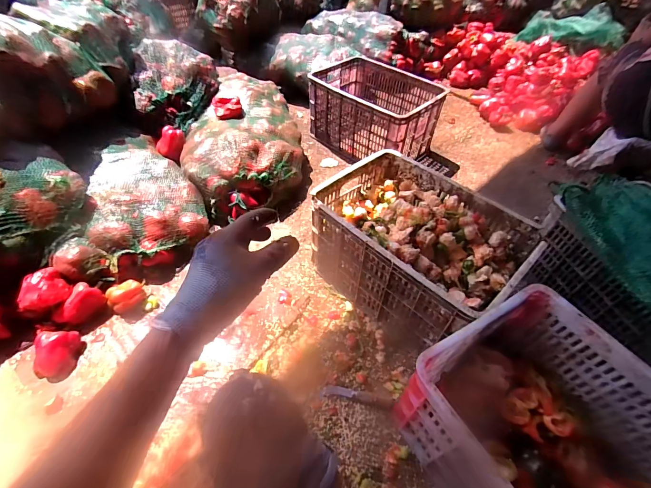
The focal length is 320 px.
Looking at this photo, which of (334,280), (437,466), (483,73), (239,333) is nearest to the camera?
(437,466)

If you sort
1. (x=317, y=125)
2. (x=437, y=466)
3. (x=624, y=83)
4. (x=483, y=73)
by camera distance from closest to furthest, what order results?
(x=437, y=466) → (x=624, y=83) → (x=317, y=125) → (x=483, y=73)

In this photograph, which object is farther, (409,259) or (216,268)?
(409,259)

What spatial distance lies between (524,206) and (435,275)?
0.804 m

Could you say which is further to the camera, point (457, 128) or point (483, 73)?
point (483, 73)

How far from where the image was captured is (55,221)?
913 millimetres

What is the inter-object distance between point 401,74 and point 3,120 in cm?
147.1

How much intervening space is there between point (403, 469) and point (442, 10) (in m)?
2.478

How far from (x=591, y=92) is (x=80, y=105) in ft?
6.687

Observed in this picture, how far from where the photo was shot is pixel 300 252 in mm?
1108

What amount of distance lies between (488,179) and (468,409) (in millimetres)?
1090

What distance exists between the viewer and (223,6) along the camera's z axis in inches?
67.03

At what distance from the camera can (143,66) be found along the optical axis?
1.346 meters

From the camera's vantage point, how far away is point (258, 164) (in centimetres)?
114.6

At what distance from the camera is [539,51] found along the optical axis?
6.733 ft

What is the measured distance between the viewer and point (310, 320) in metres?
0.952

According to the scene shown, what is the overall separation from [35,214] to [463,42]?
2.440 m

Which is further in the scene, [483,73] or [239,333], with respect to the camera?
[483,73]

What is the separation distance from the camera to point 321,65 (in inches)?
67.17

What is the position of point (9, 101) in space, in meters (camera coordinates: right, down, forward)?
(-0.887, -0.401, 0.904)

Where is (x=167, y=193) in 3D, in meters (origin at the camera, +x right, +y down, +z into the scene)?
(-0.526, -0.169, 1.076)

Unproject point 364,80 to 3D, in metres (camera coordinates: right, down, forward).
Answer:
(0.201, -0.848, 1.668)

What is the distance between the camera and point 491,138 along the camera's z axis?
1754 millimetres
